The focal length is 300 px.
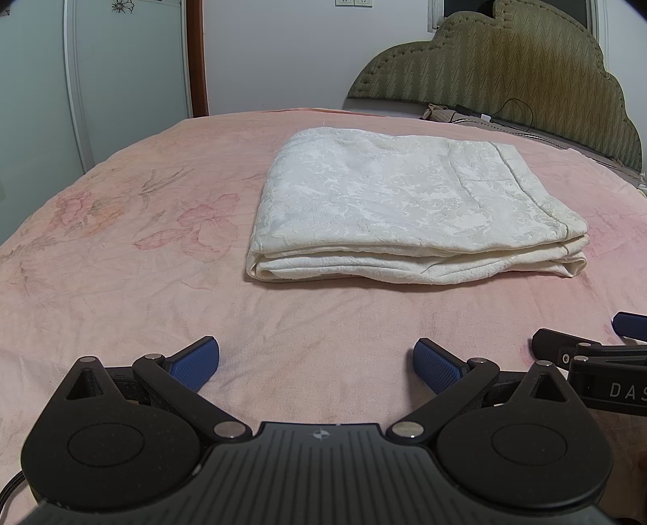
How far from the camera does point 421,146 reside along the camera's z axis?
1.079 feet

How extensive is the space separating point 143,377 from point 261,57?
1595mm

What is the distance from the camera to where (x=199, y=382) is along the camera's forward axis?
0.12m

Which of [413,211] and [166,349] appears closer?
[166,349]

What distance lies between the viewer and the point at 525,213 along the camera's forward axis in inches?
8.93

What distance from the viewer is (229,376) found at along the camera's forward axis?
0.460ft

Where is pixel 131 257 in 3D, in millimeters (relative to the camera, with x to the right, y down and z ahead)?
(-154, -5, 210)

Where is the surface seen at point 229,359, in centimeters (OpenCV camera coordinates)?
(-4.9, 5.1, 14.9)

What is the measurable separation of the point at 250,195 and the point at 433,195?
0.579 ft

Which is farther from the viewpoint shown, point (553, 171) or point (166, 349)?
point (553, 171)

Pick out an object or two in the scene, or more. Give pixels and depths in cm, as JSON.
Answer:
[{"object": "pink floral bedsheet", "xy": [120, 250], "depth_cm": 21.7}, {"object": "cream patterned pants", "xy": [405, 201], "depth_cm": 24.5}, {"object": "brown post", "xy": [197, 54], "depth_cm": 118.5}, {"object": "olive padded headboard", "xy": [506, 79], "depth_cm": 115.1}]

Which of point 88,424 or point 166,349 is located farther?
point 166,349

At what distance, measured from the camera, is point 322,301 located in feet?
0.61

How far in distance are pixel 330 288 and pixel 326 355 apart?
5.2 cm

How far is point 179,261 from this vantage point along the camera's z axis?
209mm

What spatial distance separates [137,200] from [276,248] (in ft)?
0.72

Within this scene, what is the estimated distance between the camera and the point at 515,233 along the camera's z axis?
0.20 m

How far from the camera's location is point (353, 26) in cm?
114.0
